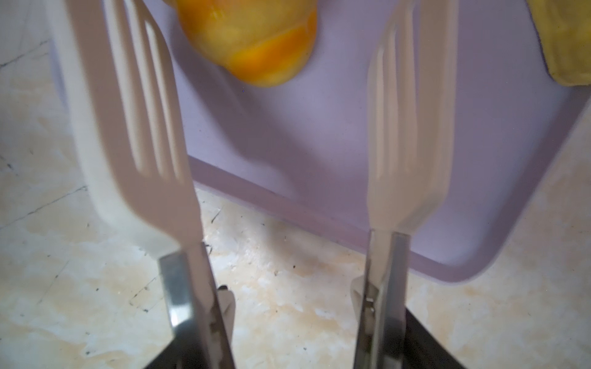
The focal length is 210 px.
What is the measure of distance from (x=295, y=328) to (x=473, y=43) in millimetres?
205

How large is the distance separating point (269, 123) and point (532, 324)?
28.8 centimetres

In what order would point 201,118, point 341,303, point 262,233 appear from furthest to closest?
point 341,303
point 262,233
point 201,118

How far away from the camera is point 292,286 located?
0.458ft

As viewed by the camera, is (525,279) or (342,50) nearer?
(342,50)

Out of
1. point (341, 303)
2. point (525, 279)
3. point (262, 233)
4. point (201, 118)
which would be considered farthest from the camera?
point (525, 279)

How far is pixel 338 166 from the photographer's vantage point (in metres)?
0.123

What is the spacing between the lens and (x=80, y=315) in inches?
4.73

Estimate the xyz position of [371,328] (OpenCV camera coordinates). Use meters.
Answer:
(0.023, 0.044, 0.066)

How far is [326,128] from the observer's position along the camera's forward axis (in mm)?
117

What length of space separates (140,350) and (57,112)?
136mm

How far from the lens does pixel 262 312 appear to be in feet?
0.459

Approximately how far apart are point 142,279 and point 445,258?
0.665 ft

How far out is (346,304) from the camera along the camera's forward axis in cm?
15.0

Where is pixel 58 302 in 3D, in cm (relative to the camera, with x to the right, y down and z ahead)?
(-13.6, 6.5, 11.7)

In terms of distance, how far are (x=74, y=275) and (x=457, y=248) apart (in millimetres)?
244

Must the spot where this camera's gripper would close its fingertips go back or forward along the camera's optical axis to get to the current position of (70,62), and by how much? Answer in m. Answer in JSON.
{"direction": "back", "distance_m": 0.052}

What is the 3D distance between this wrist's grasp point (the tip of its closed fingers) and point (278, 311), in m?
0.060

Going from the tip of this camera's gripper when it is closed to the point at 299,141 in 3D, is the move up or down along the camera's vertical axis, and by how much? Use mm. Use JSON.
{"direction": "up", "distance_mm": 71}

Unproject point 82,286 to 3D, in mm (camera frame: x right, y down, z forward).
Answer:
(-123, 56, 117)

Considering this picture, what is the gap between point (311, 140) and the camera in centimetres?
11.7

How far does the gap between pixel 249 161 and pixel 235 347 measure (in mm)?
121

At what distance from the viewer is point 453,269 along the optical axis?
15.3 cm

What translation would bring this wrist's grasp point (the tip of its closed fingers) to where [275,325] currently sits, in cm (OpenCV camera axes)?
(-1.6, 4.4, 4.9)

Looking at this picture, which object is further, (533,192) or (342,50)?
(533,192)

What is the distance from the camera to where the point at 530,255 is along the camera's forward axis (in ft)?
0.563

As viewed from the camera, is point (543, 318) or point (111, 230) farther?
point (543, 318)
